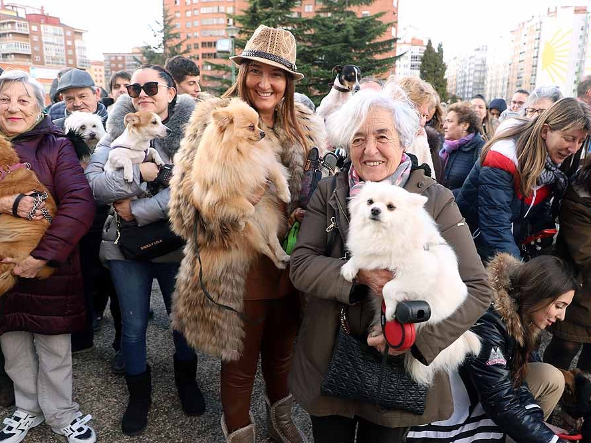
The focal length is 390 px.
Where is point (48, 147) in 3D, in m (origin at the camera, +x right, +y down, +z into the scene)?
(-1.67, -0.50, 2.70)

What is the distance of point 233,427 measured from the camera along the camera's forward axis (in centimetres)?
245

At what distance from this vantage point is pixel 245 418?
2469 mm

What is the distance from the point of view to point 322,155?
258cm

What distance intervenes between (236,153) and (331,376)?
1297 millimetres

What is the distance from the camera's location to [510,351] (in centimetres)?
220

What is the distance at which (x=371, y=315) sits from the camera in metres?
1.80

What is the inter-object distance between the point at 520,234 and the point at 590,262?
1.85 ft

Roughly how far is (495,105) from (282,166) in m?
8.44

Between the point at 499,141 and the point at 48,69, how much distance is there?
59112 millimetres

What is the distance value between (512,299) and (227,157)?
1921 mm

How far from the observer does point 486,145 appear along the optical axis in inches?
130

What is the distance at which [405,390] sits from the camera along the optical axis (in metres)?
1.68

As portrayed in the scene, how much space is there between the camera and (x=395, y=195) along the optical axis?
1669mm

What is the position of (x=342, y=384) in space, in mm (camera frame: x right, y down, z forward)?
(209, 730, 1725)

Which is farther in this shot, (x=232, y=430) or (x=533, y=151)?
(x=533, y=151)

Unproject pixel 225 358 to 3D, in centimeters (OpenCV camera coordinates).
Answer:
(-41, 81, 231)

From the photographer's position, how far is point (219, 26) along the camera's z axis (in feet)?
255

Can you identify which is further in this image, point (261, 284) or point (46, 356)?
point (46, 356)

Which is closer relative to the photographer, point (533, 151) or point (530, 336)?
point (530, 336)

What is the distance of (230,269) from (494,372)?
157cm
